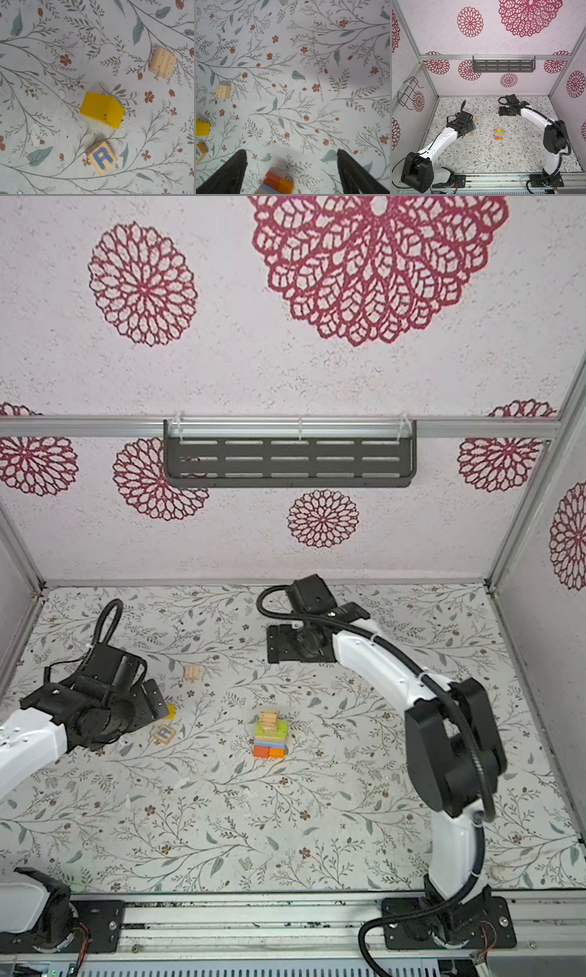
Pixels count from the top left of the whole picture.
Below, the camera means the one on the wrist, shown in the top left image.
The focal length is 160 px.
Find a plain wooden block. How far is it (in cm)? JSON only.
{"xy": [161, 64], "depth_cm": 22.6}
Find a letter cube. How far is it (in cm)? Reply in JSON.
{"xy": [101, 157], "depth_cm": 20.2}
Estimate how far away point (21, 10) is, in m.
0.201
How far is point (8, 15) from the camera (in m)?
0.197
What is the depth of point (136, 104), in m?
0.231
